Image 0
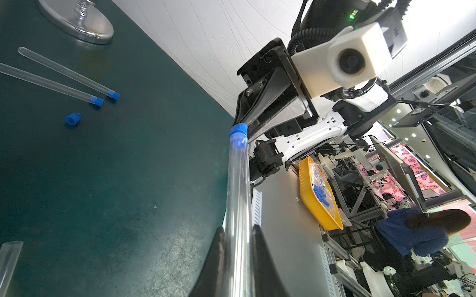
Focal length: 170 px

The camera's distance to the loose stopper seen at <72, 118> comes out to 29.5 centimetres.
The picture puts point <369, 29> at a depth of 12.6 centimetres.
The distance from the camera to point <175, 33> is 65.8 centimetres.
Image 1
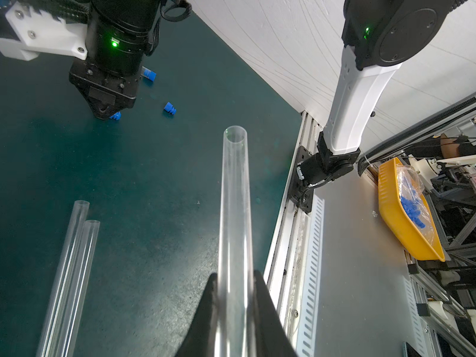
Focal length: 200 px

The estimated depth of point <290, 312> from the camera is 34.7 centimetres.
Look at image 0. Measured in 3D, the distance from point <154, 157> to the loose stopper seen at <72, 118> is 15.2 centimetres.
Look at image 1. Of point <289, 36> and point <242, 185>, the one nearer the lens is point <242, 185>.
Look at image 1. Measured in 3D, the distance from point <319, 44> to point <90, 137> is 65.0 centimetres.
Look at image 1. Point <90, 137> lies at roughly 28.3 centimetres from the camera.
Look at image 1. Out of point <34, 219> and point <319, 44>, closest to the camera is point <34, 219>.
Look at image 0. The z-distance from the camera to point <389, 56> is 13.2 centimetres.
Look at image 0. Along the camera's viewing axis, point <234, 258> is 7.1 centimetres out.
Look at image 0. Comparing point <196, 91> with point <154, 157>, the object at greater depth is point <196, 91>.
